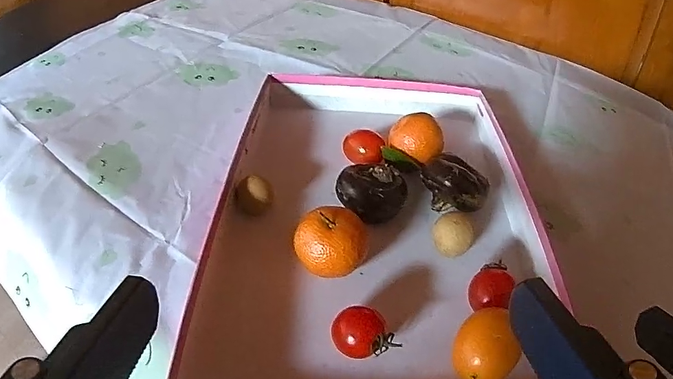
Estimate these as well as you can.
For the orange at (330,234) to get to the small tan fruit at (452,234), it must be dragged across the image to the right.
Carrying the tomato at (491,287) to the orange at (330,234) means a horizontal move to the left in the frame.
